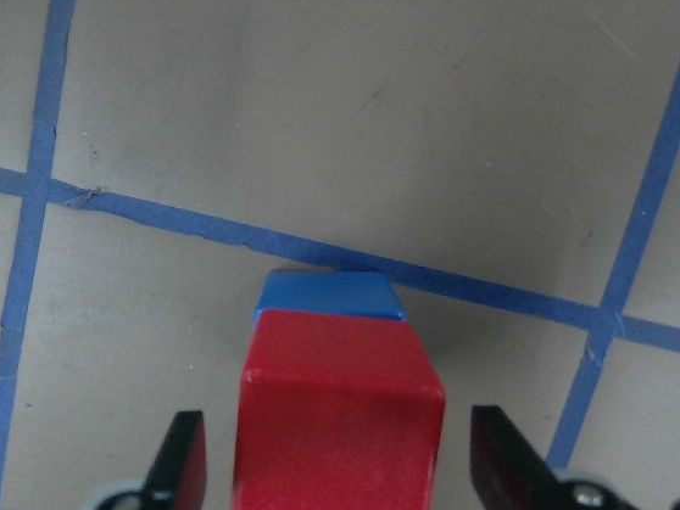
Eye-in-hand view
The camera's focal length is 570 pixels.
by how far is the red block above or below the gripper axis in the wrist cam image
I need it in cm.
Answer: up by 1.9 cm
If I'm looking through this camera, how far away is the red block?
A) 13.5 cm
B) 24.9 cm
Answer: A
